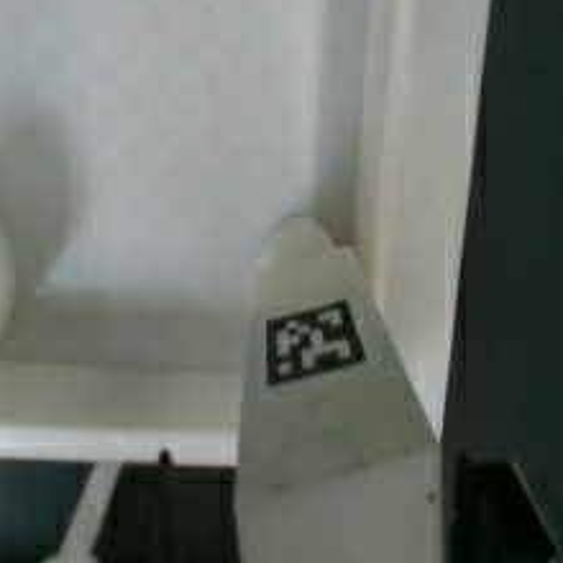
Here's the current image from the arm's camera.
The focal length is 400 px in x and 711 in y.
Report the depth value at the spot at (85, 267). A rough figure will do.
0.14 meters, roughly.
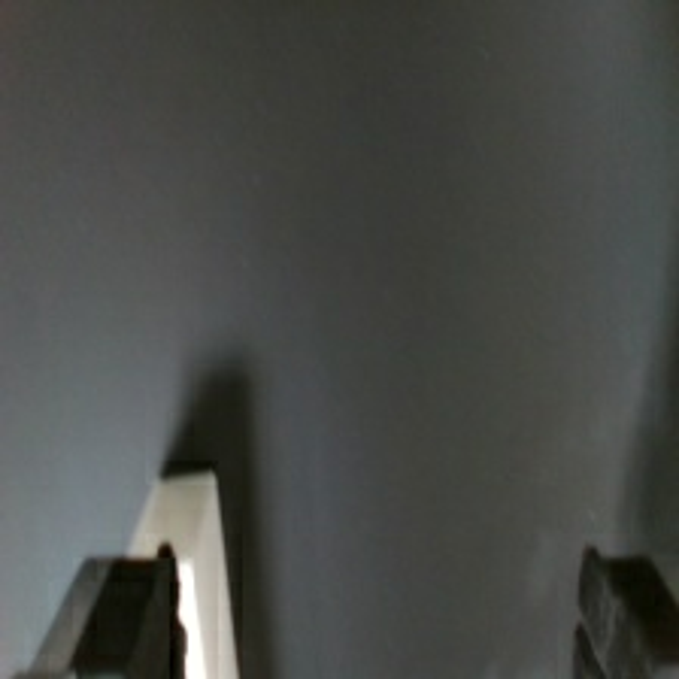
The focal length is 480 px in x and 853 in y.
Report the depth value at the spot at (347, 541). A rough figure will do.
0.17 meters, roughly.
